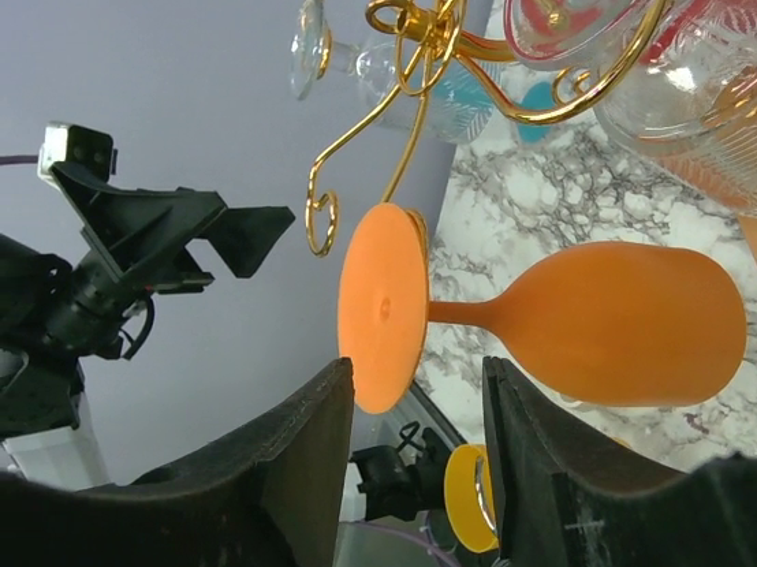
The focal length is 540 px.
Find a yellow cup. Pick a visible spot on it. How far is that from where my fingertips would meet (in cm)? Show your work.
Where the fingertips would meet: pixel (420, 366), depth ≈ 14.9 cm
Yellow cup: pixel (474, 534), depth ≈ 43.7 cm
Forward = object depth − fingertip depth = 43.7 − 14.9 = 28.8 cm
Right of the fingertips ≈ 3.3 cm
Down from the fingertips ≈ 17.6 cm
Distance = √(forward² + right² + down²) = √(28.8² + 3.3² + 17.6²) = 33.9 cm
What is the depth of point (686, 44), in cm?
12.5
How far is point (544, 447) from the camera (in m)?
0.082
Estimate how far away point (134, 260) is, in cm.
36.2
